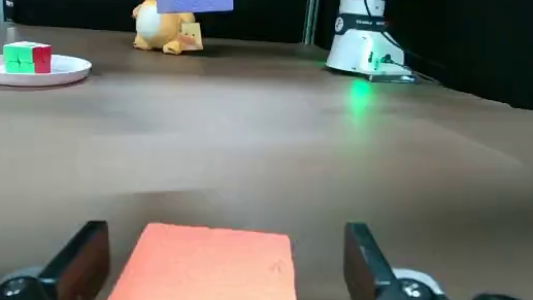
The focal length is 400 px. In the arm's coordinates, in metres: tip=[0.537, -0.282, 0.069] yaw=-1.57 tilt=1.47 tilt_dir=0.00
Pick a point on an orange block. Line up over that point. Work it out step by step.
Orange block: at (192, 282)
Spot straight below the gripper: (227, 242)
Offset right in the image ≈ -0.010 m
Offset up in the image ≈ -0.024 m
Image right, in the arm's axes = (cos(yaw), sin(yaw)) = (cos(-1.57), sin(-1.57)) = (0.001, -1.000)
Image up, in the arm's axes = (-sin(yaw), cos(yaw)) = (1.000, 0.001)
Move = offset right · image right + offset up · image up = -0.010 · (0.001, -1.000) + (-0.024) · (1.000, 0.001) = (-0.024, 0.010) m
New position = tip + move = (0.537, -0.282) + (-0.024, 0.010) = (0.513, -0.272) m
Length of the move = √((-0.024)² + 0.010²) = 0.026 m
Already lined up (within 0.02 m)? 0.026 ≥ 0.02, so no
